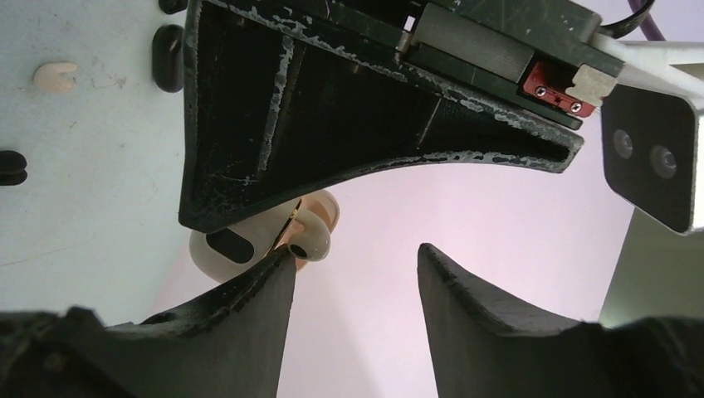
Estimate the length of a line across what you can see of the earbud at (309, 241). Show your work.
True span ≈ 1.8 cm
Edge pixels: (305, 259), (316, 216)
Span in pixels = √((316 - 305)² + (259 - 216)²) = 44 px
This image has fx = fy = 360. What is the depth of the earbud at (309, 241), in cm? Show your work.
Distance from the camera = focal length · true span / span in pixels = 360 · 1.8 / 44 = 14.7 cm
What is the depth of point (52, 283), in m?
0.343
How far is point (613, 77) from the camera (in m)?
0.077
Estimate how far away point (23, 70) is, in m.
0.214
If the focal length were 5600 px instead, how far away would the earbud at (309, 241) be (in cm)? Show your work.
Distance from the camera = focal length · true span / span in pixels = 5600 · 1.8 / 44 = 229.1 cm
